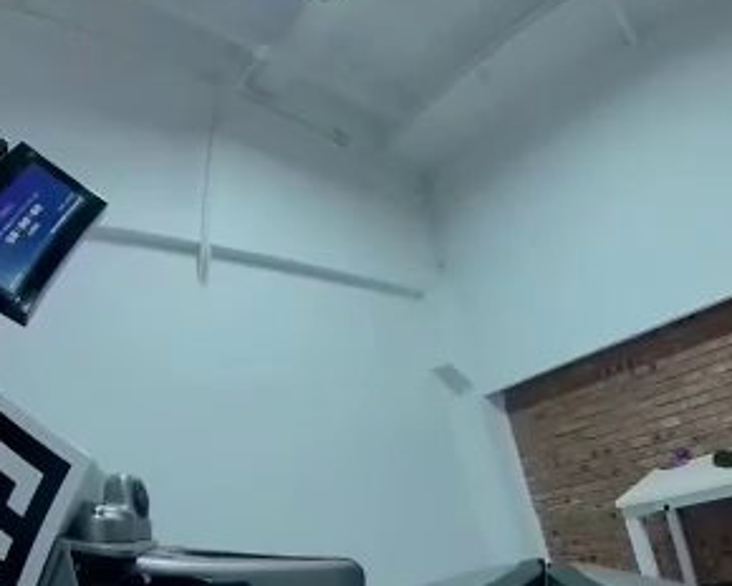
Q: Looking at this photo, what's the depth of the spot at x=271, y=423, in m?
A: 1.632 m.
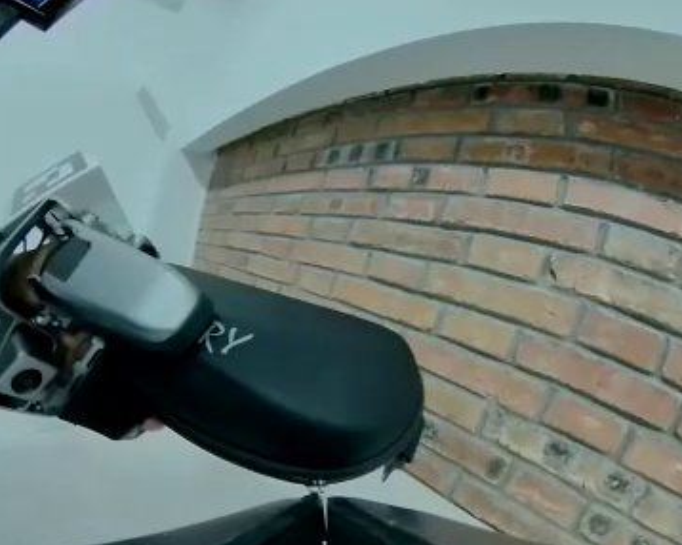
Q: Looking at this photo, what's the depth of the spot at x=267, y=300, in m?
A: 0.114 m.
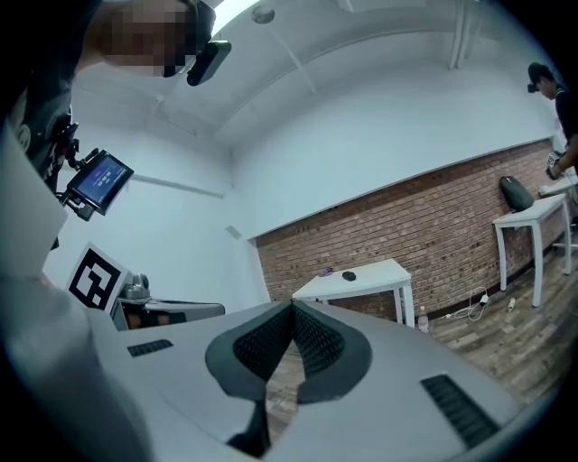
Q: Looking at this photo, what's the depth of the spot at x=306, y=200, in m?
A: 1.459 m.
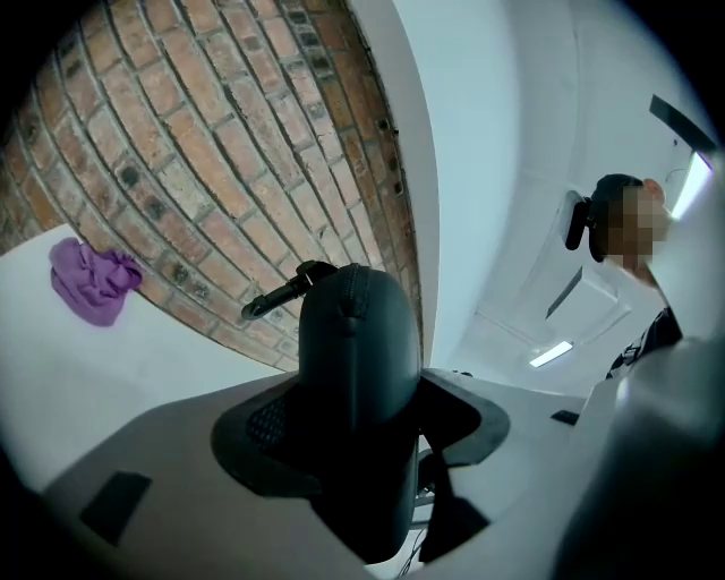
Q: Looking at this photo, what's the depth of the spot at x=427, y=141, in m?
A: 0.306 m.
